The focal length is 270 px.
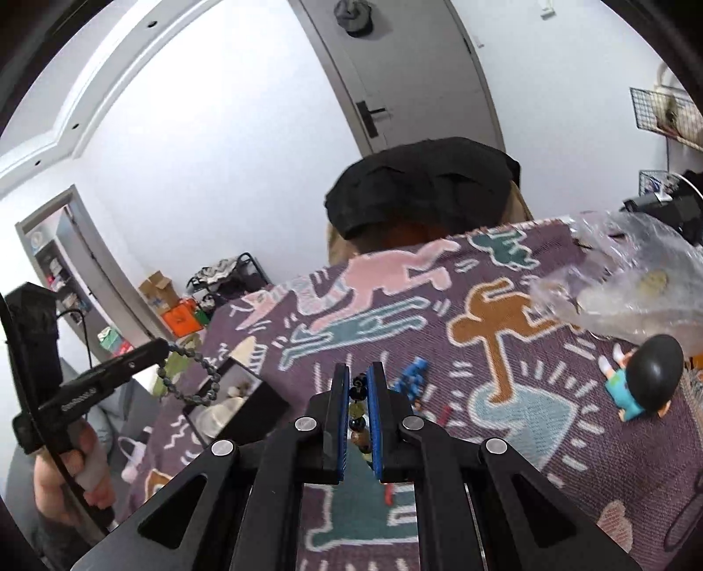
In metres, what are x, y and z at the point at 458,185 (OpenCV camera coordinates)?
(0.231, -0.263, 0.537)

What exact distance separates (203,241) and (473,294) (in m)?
2.122

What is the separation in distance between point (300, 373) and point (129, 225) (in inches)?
102.24

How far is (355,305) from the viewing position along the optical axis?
0.444 metres

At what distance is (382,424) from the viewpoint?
0.269ft

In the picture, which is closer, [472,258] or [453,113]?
[472,258]

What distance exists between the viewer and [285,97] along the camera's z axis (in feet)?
4.061

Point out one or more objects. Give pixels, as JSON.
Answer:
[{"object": "open black box", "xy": [233, 402]}]

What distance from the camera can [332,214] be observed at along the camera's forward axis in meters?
0.653

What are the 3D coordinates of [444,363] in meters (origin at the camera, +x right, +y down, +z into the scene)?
(0.101, 0.070, 0.293)

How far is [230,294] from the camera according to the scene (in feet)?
6.325

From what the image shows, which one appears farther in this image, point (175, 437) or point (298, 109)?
point (298, 109)

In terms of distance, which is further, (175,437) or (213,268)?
(213,268)

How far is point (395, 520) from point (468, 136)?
176.4 cm

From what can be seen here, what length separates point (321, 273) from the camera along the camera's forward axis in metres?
0.526

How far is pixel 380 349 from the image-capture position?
13.73 inches

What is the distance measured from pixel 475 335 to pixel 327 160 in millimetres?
1533

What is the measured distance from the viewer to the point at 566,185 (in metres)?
0.808
